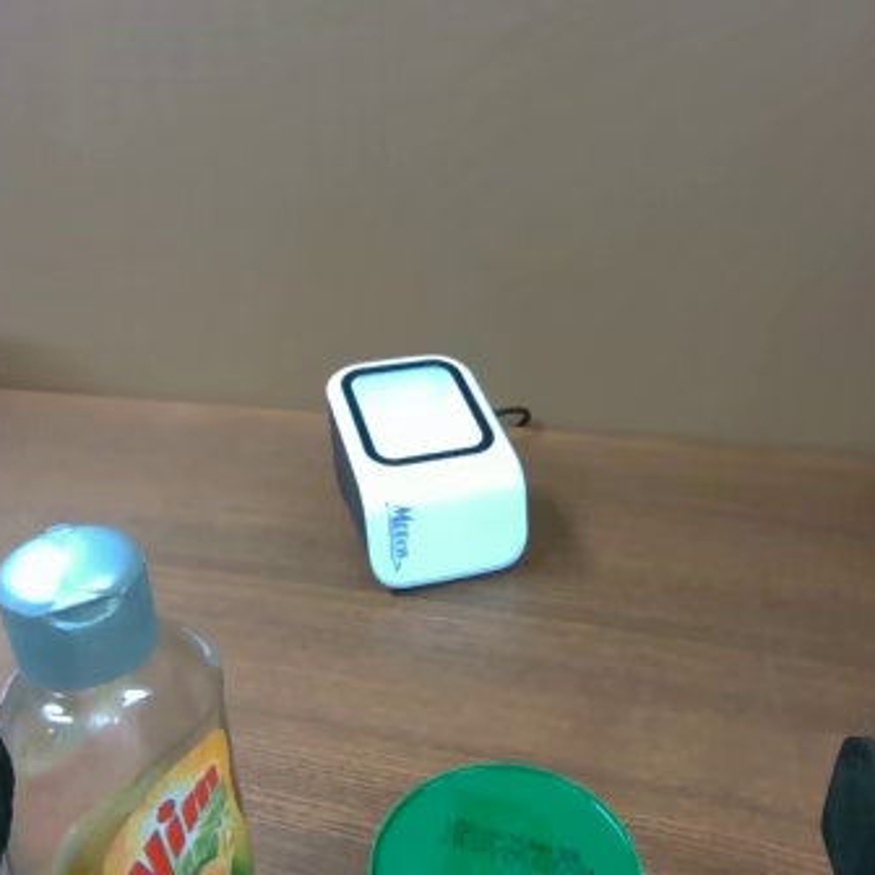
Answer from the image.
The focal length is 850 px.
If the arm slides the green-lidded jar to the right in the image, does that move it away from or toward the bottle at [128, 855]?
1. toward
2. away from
2
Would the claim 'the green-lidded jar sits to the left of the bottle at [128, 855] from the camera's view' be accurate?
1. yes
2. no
2
